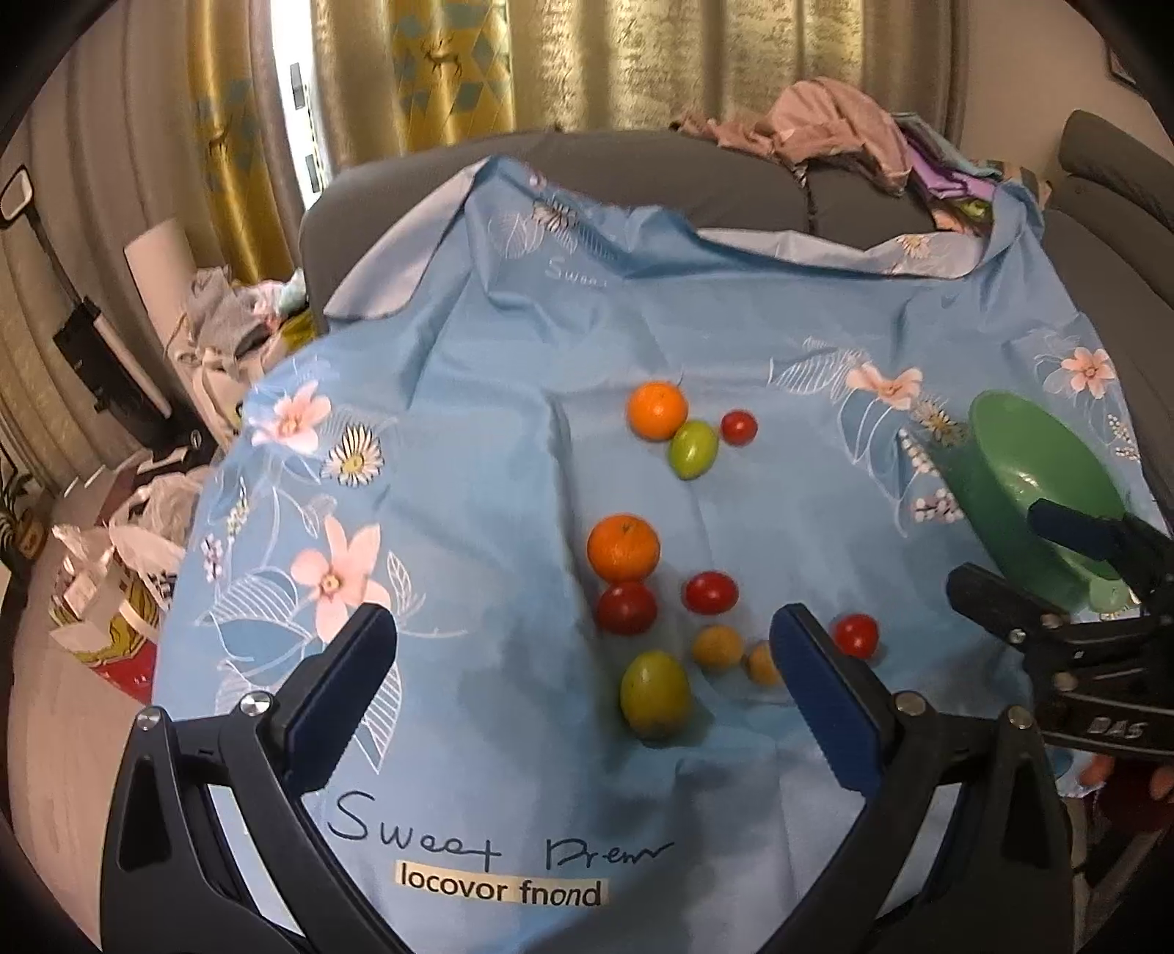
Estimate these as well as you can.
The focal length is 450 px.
[INFO] Distance (the blue flowered cloth at pixel <434, 461>, the yellow-green fruit at pixel <719, 643>) (cm): 23.5
[INFO] the green fruit at pixel <695, 445> measured width (cm): 3.3
[INFO] more distant: the yellow-green fruit at pixel <719, 643> or the blue flowered cloth: blue flowered cloth
